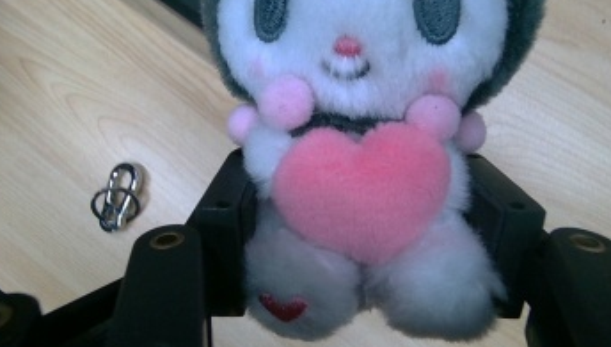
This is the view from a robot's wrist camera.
**Question:** Which object has the greater depth, the spot at (45, 166) or the spot at (558, 112)? Reply in plain English.
**Answer:** I think the spot at (45, 166).

**Question:** Which object has the greater depth, the spot at (9, 239) or the spot at (366, 273)? Reply in plain English.
**Answer:** I think the spot at (9, 239).

**Question:** Which object has the greater depth, the spot at (253, 228) or the spot at (96, 278)? Reply in plain English.
**Answer:** I think the spot at (96, 278).

**Question:** Determine whether the spot at (531, 54) is positioned at a distance of less than 10 cm from the camera. Return a boolean.
**Answer:** False

**Question:** How far is the spot at (558, 112) located from the spot at (531, 54)? Reply in plain English.
**Answer:** I get 4.2 cm.

